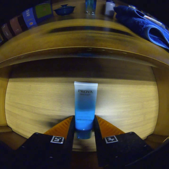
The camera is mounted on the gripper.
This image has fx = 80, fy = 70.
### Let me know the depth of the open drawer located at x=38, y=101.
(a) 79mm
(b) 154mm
b

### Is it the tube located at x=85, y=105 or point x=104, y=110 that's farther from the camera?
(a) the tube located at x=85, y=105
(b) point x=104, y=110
b

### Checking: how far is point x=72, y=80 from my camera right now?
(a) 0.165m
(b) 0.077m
a

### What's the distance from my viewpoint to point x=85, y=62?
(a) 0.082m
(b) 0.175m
b

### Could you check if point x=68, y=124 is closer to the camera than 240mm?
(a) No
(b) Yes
b

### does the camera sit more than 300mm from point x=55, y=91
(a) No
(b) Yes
a

